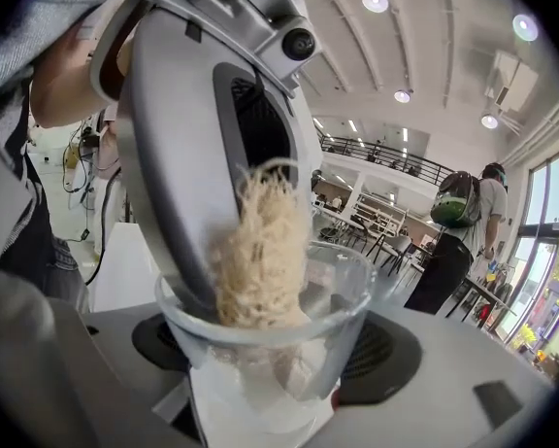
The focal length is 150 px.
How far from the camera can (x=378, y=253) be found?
90.75 inches

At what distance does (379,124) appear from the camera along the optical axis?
5.299 metres

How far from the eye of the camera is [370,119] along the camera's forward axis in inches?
193.46

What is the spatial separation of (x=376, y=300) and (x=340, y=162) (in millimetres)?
5772

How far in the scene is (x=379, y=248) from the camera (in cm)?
227.2

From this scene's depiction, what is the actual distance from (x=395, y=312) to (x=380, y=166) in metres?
5.252

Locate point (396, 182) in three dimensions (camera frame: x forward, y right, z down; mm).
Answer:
(4392, 4195, -1459)

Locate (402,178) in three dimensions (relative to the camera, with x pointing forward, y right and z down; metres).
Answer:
(4.235, 4.353, -1.575)

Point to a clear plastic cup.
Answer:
(348, 298)

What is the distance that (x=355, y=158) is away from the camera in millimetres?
5321

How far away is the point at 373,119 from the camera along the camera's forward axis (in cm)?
483.8

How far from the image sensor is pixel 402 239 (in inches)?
78.01

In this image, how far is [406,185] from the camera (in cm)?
417.6
